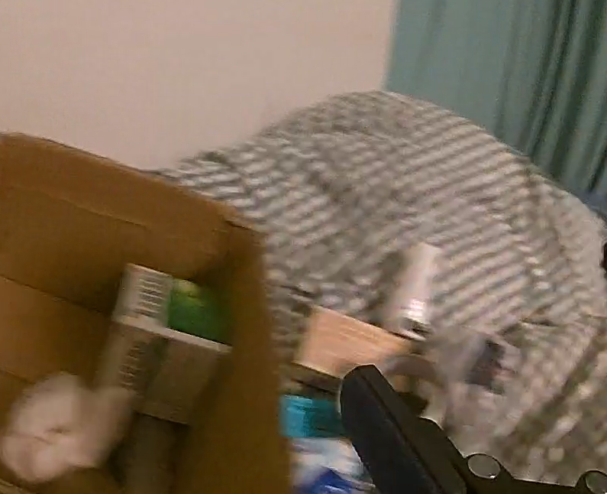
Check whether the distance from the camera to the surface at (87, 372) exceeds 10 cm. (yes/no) Yes
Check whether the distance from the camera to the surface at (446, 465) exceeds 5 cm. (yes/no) Yes
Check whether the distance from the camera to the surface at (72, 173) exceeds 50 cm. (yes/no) No
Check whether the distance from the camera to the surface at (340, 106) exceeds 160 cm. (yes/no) No
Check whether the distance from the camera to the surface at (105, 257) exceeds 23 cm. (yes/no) Yes
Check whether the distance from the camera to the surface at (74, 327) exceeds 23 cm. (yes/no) Yes
